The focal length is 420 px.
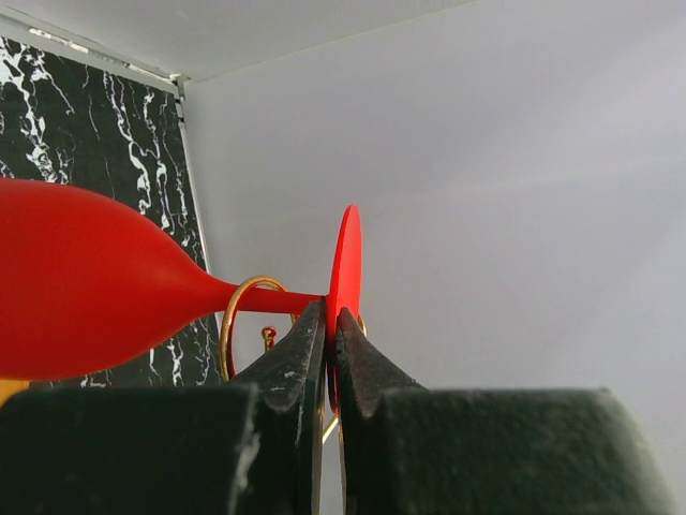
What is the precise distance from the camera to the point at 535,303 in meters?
0.554

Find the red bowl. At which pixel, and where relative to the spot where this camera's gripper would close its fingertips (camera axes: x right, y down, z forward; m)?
[86, 284], offset (-0.073, -0.012, -0.025)

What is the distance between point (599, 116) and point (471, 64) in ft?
0.567

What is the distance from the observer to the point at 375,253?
2.055 ft

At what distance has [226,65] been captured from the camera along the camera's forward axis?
2.181ft

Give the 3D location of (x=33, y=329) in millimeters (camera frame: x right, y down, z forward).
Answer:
(-87, 20, 120)

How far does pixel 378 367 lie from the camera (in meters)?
0.089

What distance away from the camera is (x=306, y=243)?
2.179ft

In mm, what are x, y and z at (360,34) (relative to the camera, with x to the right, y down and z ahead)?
(37, -328, 606)

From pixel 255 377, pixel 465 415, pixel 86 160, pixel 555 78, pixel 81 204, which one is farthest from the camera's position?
pixel 555 78

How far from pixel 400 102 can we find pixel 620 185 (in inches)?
11.83

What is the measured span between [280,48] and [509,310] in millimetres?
504

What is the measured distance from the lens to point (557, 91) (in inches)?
20.54

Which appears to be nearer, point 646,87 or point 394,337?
point 646,87

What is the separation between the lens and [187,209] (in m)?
0.644

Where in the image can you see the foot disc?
(345, 263)

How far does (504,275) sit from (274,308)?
0.484 metres

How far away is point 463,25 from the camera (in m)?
0.556

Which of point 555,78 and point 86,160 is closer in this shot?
point 86,160
